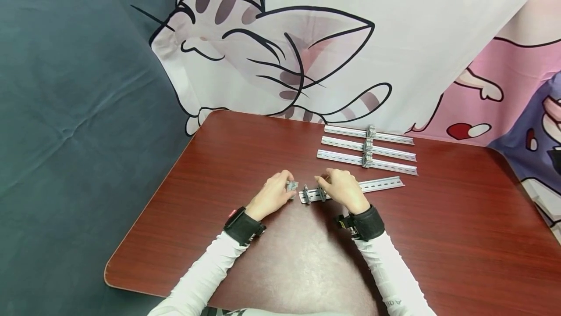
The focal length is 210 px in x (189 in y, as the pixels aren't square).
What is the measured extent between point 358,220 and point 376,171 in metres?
0.287

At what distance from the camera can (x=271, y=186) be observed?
447mm

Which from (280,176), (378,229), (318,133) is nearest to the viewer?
(378,229)

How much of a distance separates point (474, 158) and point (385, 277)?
0.579m

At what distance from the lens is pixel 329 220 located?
20.26 inches

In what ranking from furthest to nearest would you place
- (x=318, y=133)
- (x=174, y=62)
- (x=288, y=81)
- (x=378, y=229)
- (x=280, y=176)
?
(x=318, y=133)
(x=288, y=81)
(x=174, y=62)
(x=280, y=176)
(x=378, y=229)

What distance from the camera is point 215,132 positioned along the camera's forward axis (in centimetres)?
69.4

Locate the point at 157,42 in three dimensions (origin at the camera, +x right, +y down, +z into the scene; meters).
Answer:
(-0.289, -0.287, 0.467)

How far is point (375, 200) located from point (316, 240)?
0.205 meters

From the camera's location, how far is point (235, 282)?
42.1cm

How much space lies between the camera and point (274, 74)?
1.991ft

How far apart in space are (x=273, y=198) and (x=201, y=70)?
47.3 centimetres

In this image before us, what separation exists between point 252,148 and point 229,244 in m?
0.339

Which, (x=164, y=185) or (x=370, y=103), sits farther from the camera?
(x=370, y=103)

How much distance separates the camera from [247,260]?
0.448 metres

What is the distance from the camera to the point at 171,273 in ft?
1.403

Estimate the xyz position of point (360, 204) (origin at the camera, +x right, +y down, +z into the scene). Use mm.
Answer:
(140, 96, 398)

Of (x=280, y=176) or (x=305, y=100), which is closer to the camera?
(x=280, y=176)

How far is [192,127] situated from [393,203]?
628 mm

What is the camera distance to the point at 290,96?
666 mm

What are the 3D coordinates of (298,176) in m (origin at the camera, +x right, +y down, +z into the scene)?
(0.031, 0.056, 0.594)

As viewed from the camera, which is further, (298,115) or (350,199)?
(298,115)

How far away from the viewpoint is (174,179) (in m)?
0.563
